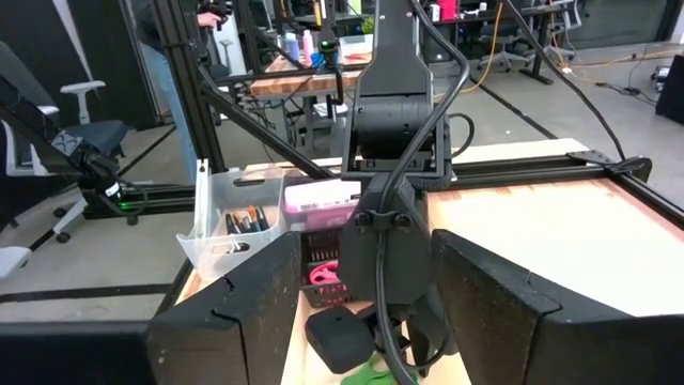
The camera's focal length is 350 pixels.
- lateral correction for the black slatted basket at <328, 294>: Left: 2.5 centimeters.
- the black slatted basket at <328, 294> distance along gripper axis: 25.6 centimeters.
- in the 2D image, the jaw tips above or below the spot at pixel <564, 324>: Above.
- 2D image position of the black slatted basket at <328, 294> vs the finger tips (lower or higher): Lower.
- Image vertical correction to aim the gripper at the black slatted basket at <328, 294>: Down.
